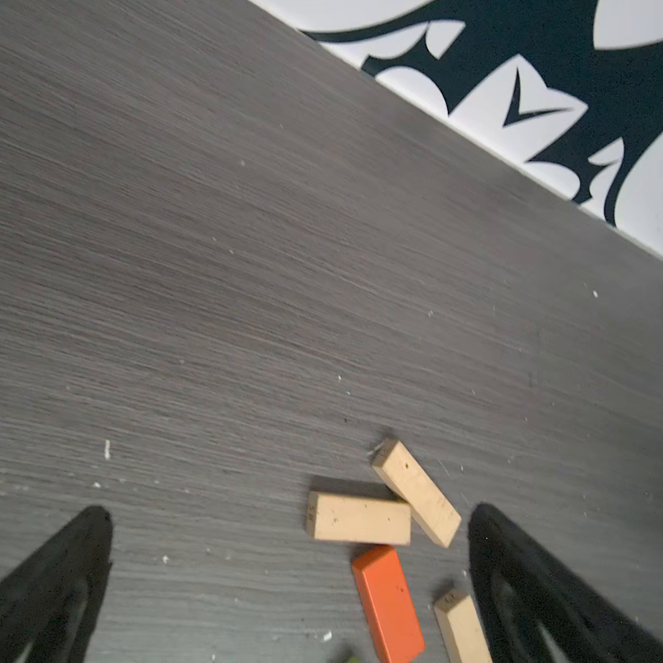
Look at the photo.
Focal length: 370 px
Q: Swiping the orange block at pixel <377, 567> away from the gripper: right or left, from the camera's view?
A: Right
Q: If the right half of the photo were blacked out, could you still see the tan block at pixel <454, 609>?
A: No
